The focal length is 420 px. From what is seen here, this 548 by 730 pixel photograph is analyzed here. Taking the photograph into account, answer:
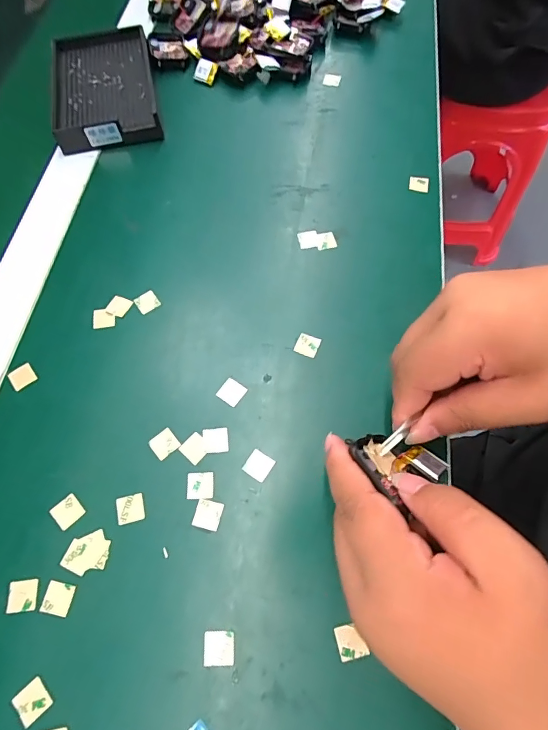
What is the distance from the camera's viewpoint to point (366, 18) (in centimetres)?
41.6

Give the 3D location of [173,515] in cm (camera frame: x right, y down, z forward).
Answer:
(-6.0, 8.9, 24.7)

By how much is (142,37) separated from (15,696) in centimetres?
52.1

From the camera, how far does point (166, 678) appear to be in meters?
0.215

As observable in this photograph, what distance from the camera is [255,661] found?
21.7 centimetres

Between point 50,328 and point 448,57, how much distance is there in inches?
31.45

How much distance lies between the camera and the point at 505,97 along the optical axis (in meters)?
0.805

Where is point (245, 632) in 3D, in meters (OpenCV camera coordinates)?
(-0.015, 0.143, 0.223)

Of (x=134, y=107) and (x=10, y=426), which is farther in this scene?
(x=134, y=107)

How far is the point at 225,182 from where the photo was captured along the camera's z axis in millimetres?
356

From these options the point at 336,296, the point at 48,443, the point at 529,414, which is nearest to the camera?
the point at 529,414

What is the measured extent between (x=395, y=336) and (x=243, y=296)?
113 millimetres

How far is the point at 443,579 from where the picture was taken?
165 mm

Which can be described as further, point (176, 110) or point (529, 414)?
point (176, 110)

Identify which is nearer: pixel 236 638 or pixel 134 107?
pixel 236 638

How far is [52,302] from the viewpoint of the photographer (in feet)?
1.012

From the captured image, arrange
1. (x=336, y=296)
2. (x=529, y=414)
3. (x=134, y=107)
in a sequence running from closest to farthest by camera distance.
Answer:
(x=529, y=414)
(x=336, y=296)
(x=134, y=107)

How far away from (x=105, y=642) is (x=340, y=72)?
0.500 meters

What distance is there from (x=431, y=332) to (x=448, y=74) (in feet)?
2.566

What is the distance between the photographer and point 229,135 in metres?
0.380

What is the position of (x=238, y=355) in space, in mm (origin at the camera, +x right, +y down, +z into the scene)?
(-25, -6, 289)

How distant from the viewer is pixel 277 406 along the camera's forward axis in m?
0.275

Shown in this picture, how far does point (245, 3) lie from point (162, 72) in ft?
0.376
